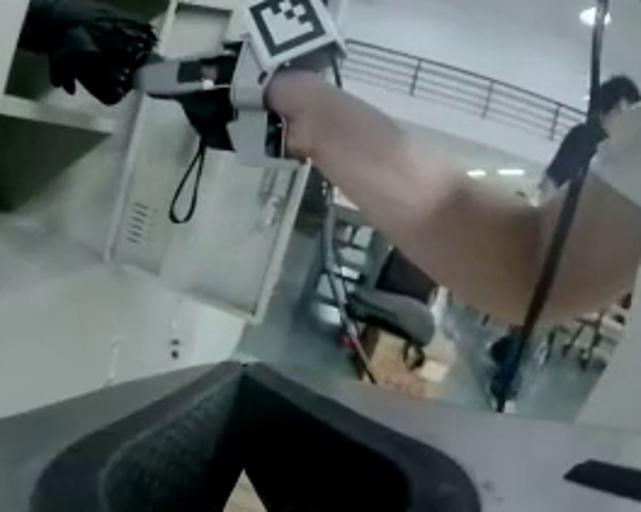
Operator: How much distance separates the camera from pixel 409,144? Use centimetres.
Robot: 29.2 cm
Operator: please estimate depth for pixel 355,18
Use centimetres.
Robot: 571.8 cm
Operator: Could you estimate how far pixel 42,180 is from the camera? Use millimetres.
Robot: 490 mm
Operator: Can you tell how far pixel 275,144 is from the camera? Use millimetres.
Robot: 313 mm
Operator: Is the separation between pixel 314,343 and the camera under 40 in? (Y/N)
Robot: N
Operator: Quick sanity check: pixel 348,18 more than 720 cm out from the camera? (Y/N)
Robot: N
